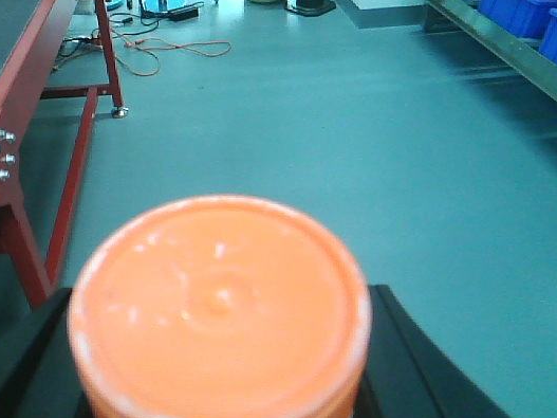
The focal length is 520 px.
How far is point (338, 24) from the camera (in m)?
2.781
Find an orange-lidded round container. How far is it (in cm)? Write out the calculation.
Pixel: (219, 306)
Endpoints: (68, 321), (370, 321)
Span in the image = 370 - 68 = 302 px
Real span ~ 4.9 cm
Distance = focal length * real span / span in the image = 520 * 4.9 / 302 = 8.4 cm
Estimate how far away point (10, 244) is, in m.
0.919
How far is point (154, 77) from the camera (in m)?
2.386
